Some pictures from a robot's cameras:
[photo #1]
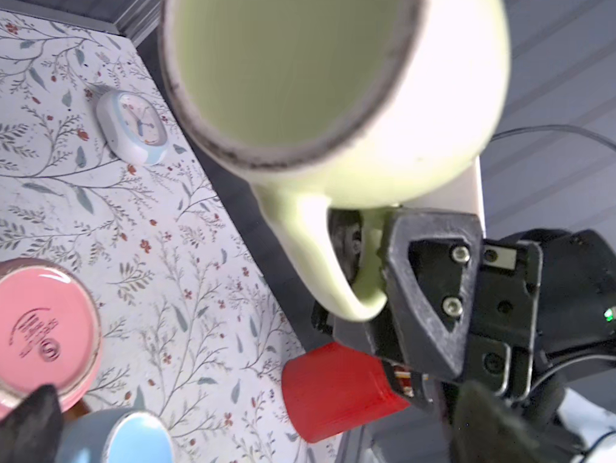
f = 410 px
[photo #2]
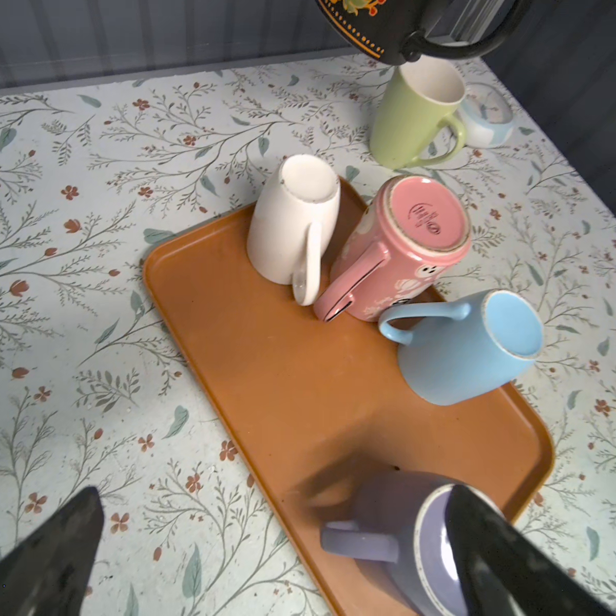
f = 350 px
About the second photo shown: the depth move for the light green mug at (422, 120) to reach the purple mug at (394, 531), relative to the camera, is closer
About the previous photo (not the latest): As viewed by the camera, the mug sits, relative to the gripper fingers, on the right.
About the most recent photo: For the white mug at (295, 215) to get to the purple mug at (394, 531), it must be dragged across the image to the right.
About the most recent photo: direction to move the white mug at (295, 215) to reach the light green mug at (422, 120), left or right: right
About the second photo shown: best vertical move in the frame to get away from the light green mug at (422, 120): down
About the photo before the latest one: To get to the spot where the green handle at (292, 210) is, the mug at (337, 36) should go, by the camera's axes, 0.3in to the left, 1.2in down and 0.6in forward.
